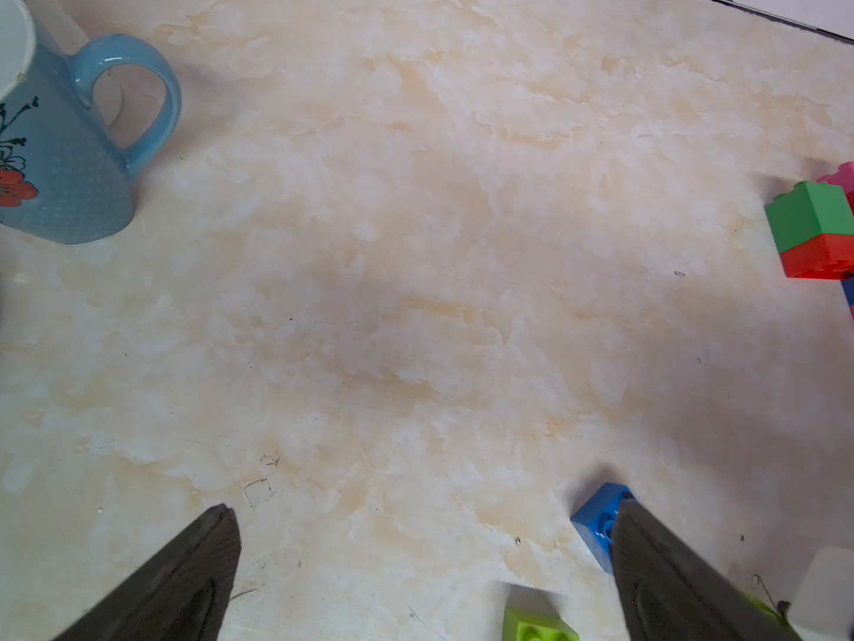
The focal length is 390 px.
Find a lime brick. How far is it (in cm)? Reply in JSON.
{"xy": [811, 212], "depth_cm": 28.1}
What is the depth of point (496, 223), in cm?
27.6
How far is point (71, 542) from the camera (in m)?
0.191
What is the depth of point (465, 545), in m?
0.214
